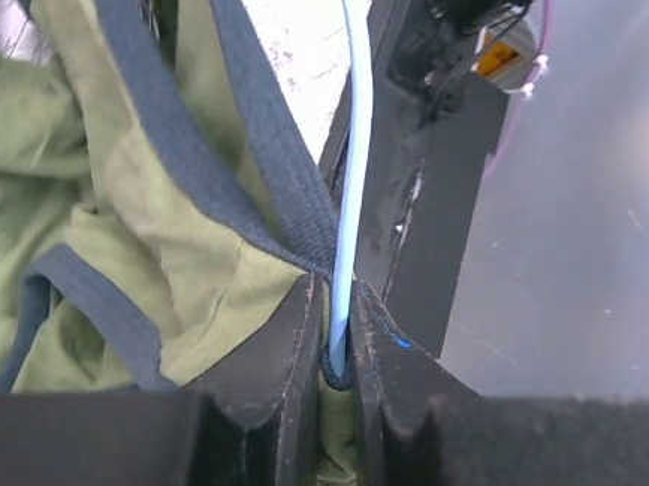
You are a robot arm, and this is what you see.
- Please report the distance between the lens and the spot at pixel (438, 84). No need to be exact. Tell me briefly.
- About 468 millimetres.
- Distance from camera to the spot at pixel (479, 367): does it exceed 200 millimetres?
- Yep.
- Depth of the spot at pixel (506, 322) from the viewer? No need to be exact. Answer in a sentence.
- I'd say 463 millimetres.
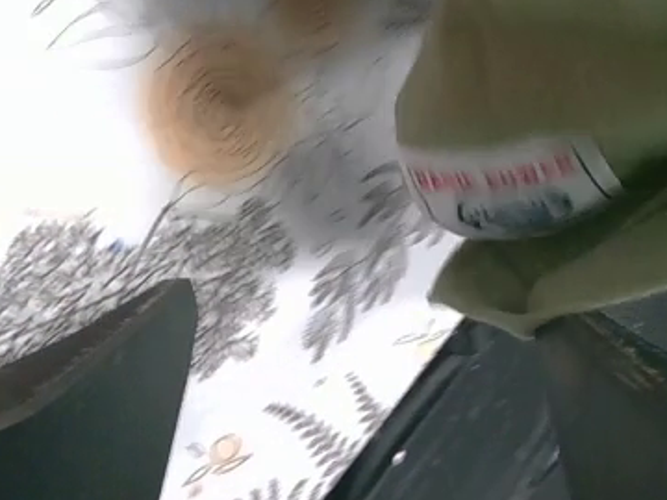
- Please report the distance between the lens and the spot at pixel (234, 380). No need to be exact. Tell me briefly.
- About 199 millimetres.
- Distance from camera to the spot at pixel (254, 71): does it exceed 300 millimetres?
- Nope.
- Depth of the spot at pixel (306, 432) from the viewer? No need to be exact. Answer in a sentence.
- I'd say 215 millimetres.
